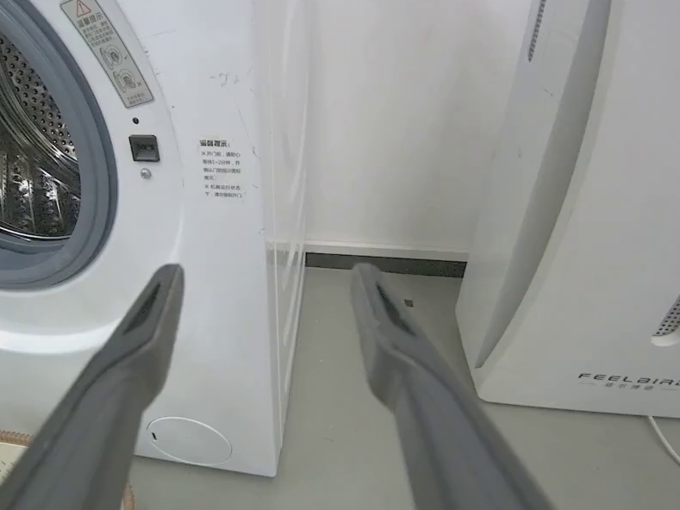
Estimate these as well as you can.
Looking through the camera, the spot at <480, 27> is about 72.4 cm away.
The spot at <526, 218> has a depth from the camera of 56.1 cm.
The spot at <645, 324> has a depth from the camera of 58.9 cm.
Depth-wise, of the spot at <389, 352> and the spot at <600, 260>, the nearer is the spot at <389, 352>.
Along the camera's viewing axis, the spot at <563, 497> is 61.5 cm out.
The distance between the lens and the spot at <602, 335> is 60.5 cm.
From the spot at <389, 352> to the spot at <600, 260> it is 52.6 cm.
